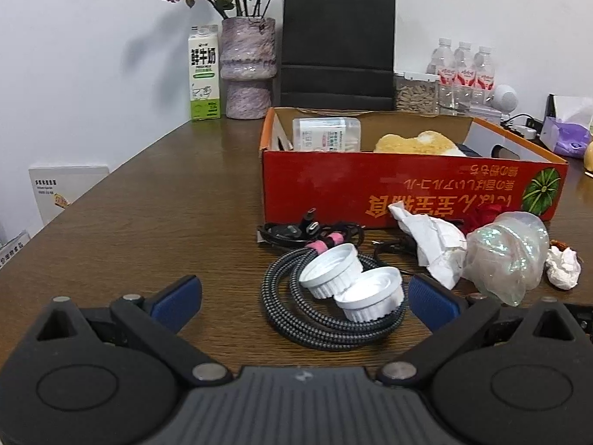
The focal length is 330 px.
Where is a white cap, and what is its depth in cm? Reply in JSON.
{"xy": [330, 273], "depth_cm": 18.7}
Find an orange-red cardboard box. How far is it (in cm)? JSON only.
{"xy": [516, 174], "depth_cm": 26.9}
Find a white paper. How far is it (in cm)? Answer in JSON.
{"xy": [442, 244], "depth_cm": 22.3}
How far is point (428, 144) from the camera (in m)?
0.347
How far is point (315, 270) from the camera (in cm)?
20.2
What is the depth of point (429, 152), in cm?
34.1
